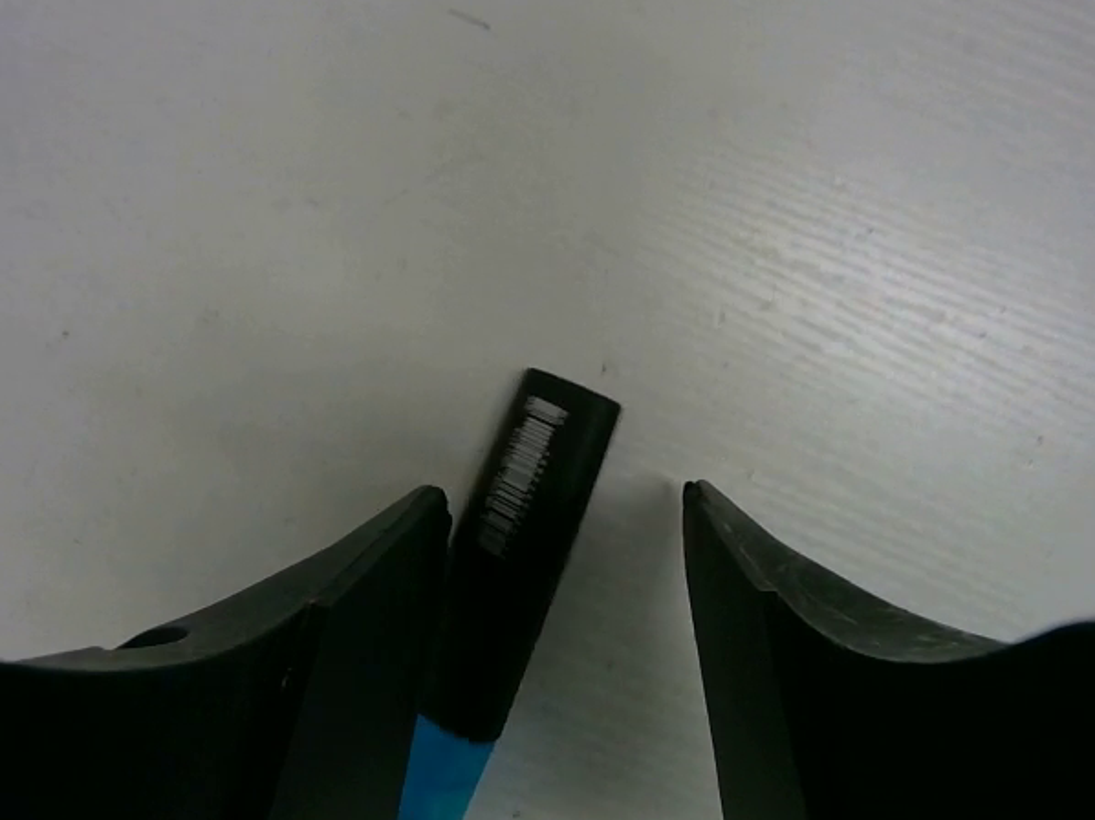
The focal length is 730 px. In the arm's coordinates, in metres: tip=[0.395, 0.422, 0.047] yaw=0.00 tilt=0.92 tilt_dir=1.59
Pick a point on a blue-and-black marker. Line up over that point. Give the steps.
Blue-and-black marker: at (522, 529)
Spot straight below the gripper: (564, 499)
Gap right in the image ≈ -0.009 m
Gap up in the image ≈ -0.007 m
Image right, in the arm's axes = (cos(yaw), sin(yaw)) = (cos(0.00), sin(0.00)) = (1.000, 0.000)
Image up, in the arm's axes = (-sin(yaw), cos(yaw)) = (0.000, 1.000)
Move = gap right × image right + gap up × image up = -0.009 × (1.000, 0.000) + (-0.007) × (0.000, 1.000) = (-0.009, -0.007) m
Target = tip + move = (0.395, 0.422) + (-0.009, -0.007) = (0.386, 0.415) m
Length of the move = √((-0.009)² + (-0.007)²) = 0.011 m
Already lined up (within 0.02 m)? 0.011 < 0.02, so yes
